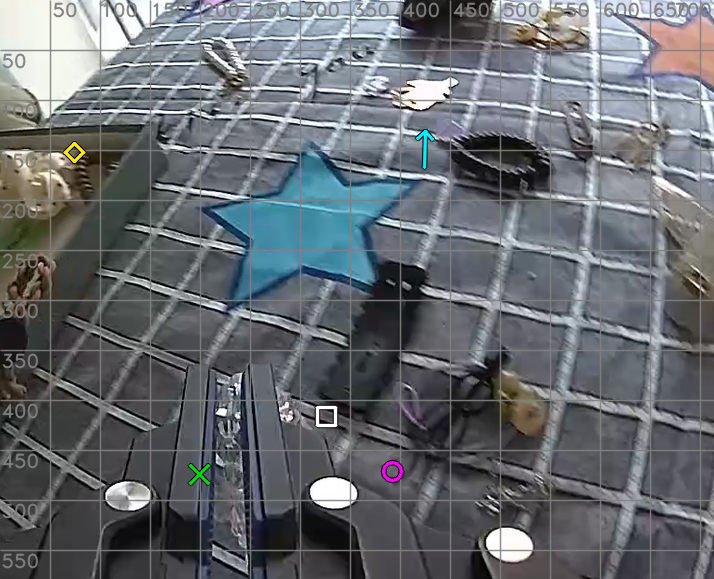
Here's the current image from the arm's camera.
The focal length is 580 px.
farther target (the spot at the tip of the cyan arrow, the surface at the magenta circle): The spot at the tip of the cyan arrow
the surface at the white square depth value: 26 centimeters
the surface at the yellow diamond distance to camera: 41 centimeters
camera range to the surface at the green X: 8 centimeters
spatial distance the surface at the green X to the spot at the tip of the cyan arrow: 32 centimeters
